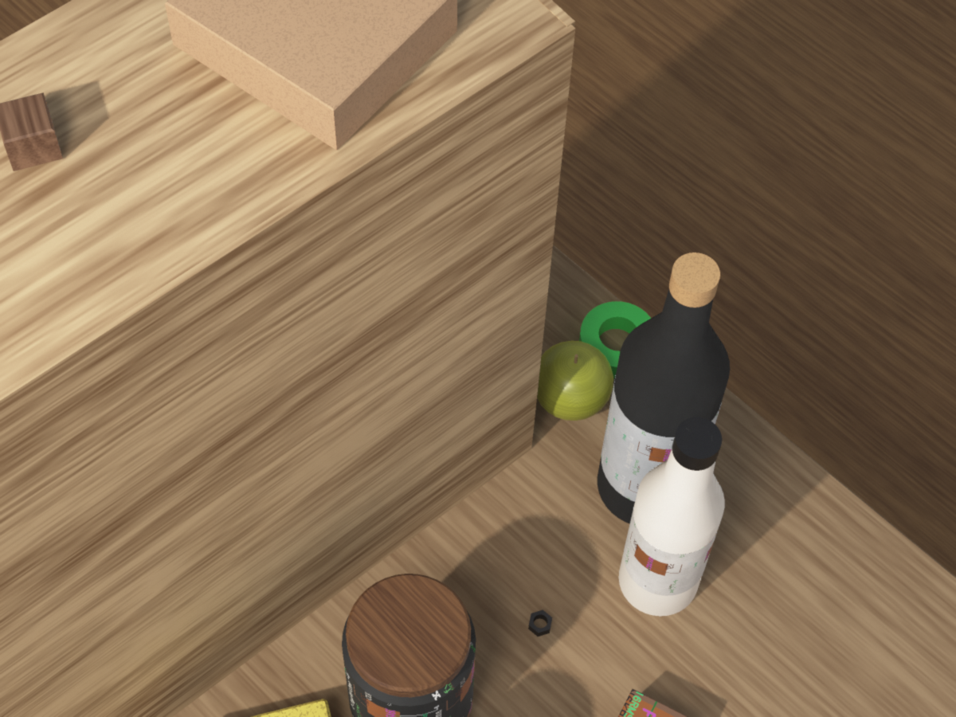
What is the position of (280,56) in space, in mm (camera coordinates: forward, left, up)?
(875, 99, 151)

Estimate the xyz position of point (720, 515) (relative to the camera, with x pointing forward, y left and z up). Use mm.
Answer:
(1184, -165, -107)

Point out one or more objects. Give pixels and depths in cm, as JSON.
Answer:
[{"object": "bottle", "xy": [663, 382], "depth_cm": 115.8}]

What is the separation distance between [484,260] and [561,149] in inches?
3.40

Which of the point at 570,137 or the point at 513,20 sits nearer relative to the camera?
the point at 513,20

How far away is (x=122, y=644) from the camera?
1103 mm

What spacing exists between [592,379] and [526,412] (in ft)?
0.219

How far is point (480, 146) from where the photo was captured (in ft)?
3.132

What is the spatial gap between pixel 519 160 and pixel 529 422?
359 mm

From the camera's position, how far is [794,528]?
1335 millimetres

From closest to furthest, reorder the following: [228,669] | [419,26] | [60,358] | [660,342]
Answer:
[60,358] → [419,26] → [660,342] → [228,669]

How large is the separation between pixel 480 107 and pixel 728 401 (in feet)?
1.744

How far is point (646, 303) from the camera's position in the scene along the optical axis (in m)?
2.412

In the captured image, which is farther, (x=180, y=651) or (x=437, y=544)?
(x=437, y=544)

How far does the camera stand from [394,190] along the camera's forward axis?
92.5 centimetres

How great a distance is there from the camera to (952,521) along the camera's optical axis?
2.256 metres

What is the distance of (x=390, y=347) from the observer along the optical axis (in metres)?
1.059

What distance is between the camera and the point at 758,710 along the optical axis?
1.262 m
